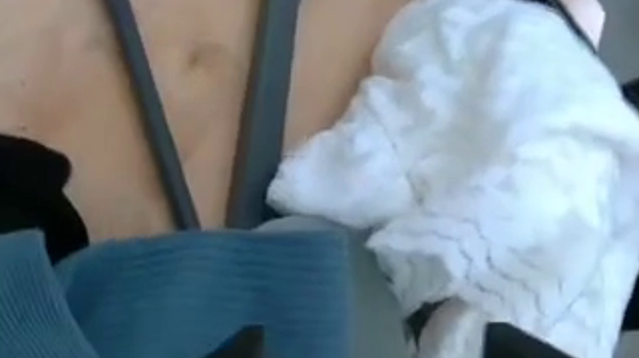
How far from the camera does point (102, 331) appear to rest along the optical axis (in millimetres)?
203

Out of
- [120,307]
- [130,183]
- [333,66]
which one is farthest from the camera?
[333,66]

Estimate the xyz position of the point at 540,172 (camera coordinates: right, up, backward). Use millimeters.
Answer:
(84, 2, -246)

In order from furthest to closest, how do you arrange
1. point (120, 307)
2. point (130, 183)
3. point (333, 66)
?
point (333, 66) → point (130, 183) → point (120, 307)

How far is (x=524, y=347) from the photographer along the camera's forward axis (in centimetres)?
9.2

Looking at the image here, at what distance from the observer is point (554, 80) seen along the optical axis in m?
0.28

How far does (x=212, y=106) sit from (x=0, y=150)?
0.11 meters

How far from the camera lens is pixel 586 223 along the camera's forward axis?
0.826 ft

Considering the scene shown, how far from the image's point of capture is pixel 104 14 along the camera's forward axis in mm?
276

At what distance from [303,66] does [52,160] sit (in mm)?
158

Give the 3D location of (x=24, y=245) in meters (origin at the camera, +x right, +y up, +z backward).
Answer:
(-0.075, -0.017, -0.161)

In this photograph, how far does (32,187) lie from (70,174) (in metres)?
0.02

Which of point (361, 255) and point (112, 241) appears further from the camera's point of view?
point (361, 255)

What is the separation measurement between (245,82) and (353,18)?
0.10 m

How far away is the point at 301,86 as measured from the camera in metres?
0.34

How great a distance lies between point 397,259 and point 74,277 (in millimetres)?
122

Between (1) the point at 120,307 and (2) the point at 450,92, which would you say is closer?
(1) the point at 120,307

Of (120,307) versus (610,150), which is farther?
(610,150)

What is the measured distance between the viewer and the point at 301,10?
353mm

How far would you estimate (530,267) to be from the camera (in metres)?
0.25

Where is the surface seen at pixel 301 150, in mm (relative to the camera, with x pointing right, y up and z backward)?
(-8, 12, -285)

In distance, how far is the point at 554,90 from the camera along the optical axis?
0.887 feet
